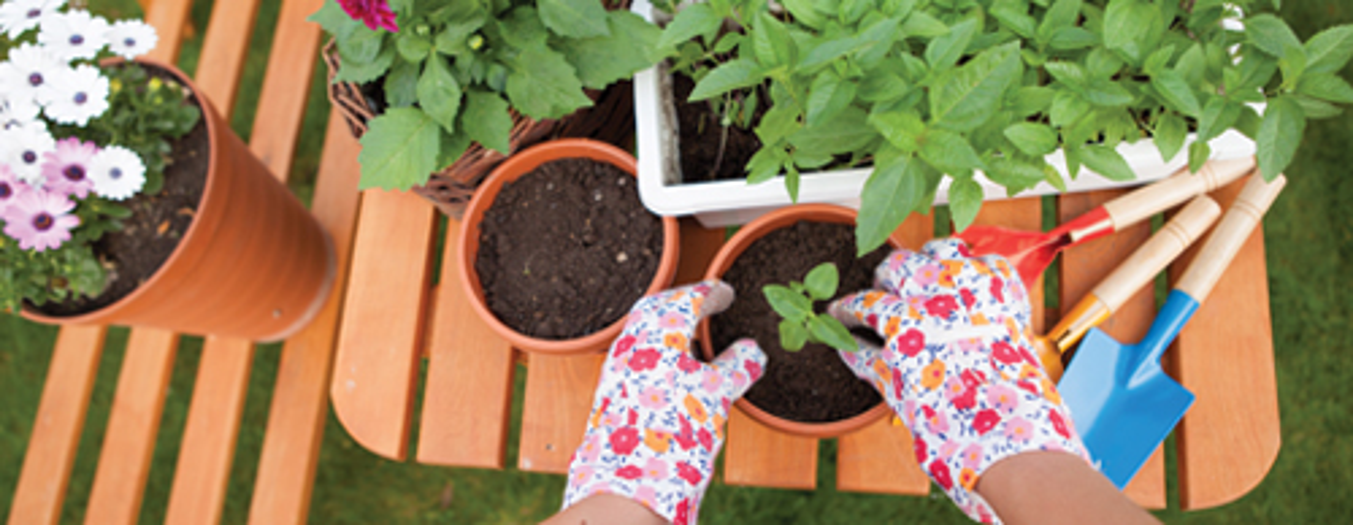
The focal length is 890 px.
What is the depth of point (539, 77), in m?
0.561
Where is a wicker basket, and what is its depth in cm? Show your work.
Pixel: (480, 158)
Opposite edges: (353, 133), (631, 133)
Apparent span = 631 - 353 = 278 px
Physical span ≈ 21.1 cm
Distance from the camera = focal length · physical span / apparent span = 890 · 21.1 / 278 = 67.6 cm
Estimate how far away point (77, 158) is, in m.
0.619
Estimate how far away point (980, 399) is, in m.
0.575
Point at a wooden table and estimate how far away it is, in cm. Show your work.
Pixel: (867, 458)
Opposite edges: (339, 353), (1273, 377)
Apparent span = √((1273 - 339)² + (377 - 353)²) = 934 px
Physical span ≈ 73.8 cm
Distance from the camera = focal length · physical span / apparent span = 890 · 73.8 / 934 = 70.3 cm
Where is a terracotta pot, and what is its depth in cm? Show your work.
Pixel: (231, 255)
Opposite edges: (174, 328), (282, 185)
Apparent span = √((282 - 174)² + (328 - 185)²) = 179 px
Physical span ≈ 14.4 cm
Distance from the camera = focal length · physical span / apparent span = 890 · 14.4 / 179 = 71.6 cm
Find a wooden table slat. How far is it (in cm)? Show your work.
Pixel: (1227, 380)
Opposite edges: (1219, 504), (1240, 179)
Apparent span = √((1240 - 1219)² + (504 - 179)²) = 326 px
Physical span ≈ 24.1 cm
Distance from the camera = focal length · physical span / apparent span = 890 · 24.1 / 326 = 65.8 cm
